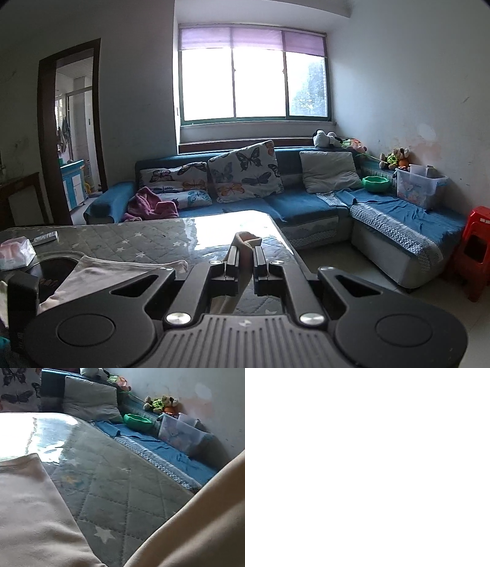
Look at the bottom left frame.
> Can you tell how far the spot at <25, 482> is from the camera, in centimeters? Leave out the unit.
24.9
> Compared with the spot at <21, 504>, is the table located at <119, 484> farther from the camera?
Yes.
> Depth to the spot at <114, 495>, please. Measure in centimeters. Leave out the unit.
29.0
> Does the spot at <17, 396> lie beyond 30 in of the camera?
Yes.
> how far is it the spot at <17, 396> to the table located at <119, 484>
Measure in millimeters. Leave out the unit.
1628
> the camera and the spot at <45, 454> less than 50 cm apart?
Yes.
